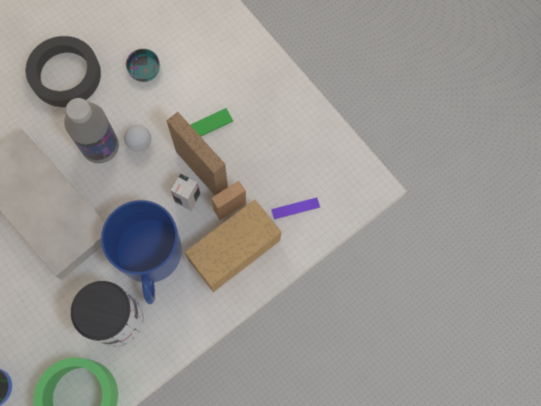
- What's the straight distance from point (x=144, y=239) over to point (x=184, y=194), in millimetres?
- ~97 mm.
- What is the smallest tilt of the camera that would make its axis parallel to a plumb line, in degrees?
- ~16 deg.
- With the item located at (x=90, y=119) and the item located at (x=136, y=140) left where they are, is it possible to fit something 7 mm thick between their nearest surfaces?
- Yep.
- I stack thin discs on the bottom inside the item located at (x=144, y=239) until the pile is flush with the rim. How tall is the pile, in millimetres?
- ~82 mm.
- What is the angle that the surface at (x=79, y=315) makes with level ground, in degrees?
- ~0 deg.
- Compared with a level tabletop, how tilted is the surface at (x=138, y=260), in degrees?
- ~0 deg.
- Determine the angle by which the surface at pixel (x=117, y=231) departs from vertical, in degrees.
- ~3 deg.
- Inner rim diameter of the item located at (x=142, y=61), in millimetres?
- ~49 mm.
